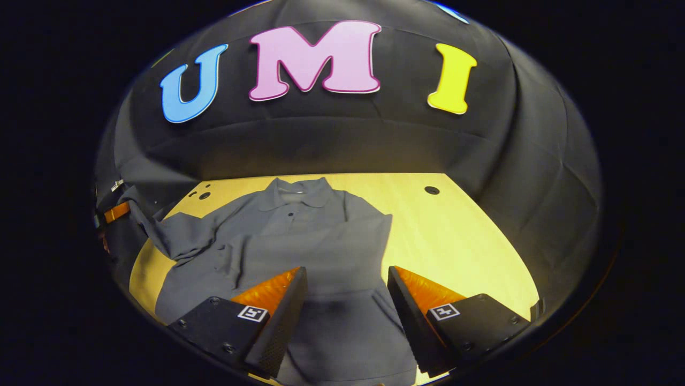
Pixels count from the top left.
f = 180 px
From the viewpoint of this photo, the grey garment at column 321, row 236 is 356 millimeters away.
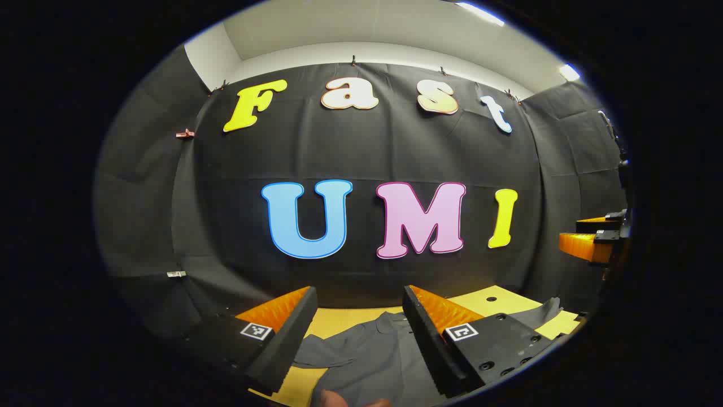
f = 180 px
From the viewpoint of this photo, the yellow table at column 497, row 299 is 563 millimeters away.
